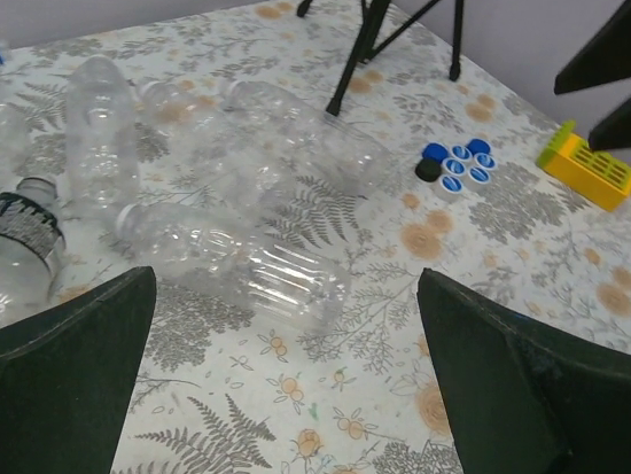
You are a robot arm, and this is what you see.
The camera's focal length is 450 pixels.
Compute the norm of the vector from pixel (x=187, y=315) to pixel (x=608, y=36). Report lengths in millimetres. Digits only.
347

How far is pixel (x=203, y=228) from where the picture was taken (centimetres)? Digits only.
40.5

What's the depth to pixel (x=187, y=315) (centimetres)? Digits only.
37.1

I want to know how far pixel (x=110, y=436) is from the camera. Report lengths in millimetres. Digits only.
115

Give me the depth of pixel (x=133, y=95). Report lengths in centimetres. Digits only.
50.8

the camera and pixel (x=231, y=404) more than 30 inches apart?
no

